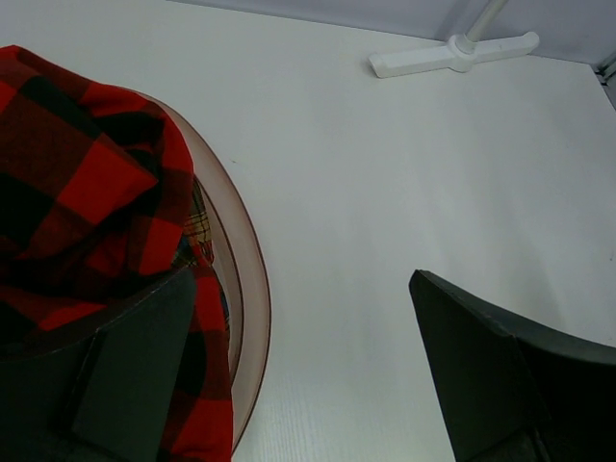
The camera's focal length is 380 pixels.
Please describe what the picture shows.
The picture shows red and black checked fabric in a round container on a pale surface, with dark gripper fingers in the foreground and the base of a white stand near the top.
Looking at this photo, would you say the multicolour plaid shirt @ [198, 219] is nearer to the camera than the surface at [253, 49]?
yes
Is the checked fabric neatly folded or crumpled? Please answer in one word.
Crumpled
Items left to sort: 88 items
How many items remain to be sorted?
There are 88 items left to sort.
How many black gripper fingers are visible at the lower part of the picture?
Two black gripper fingers are visible.
